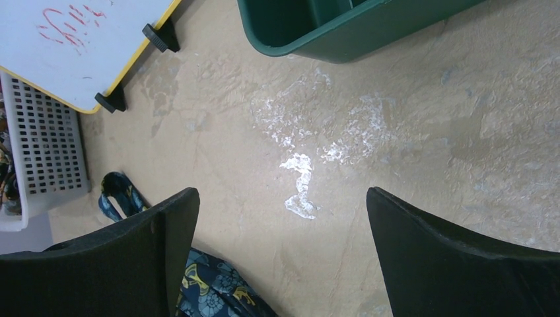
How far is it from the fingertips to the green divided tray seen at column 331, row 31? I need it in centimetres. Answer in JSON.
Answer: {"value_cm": 8.5}
